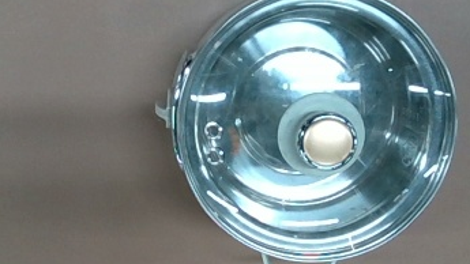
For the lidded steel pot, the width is 250 millimetres.
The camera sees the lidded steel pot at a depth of 402 millimetres.
